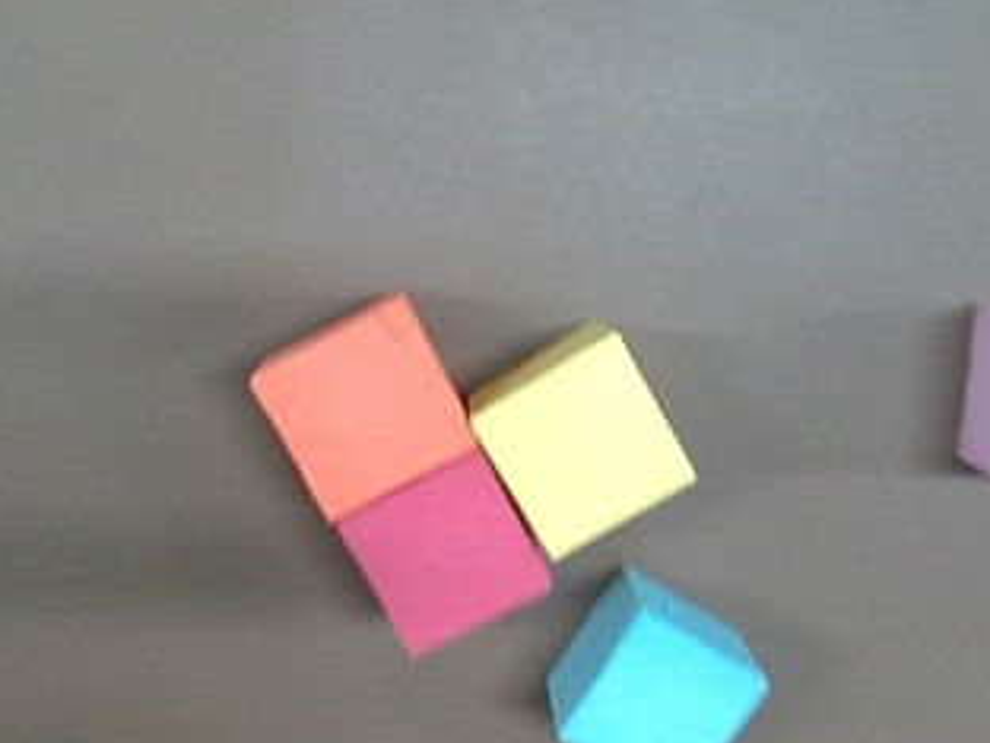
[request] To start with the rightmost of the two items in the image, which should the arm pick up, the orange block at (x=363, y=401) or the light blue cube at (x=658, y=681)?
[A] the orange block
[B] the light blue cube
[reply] [B] the light blue cube
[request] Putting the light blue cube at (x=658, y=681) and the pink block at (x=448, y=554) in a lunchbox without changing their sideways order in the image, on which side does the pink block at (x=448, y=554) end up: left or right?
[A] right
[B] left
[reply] [B] left
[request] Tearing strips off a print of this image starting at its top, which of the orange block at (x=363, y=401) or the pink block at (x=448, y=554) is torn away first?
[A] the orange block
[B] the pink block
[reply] [A] the orange block
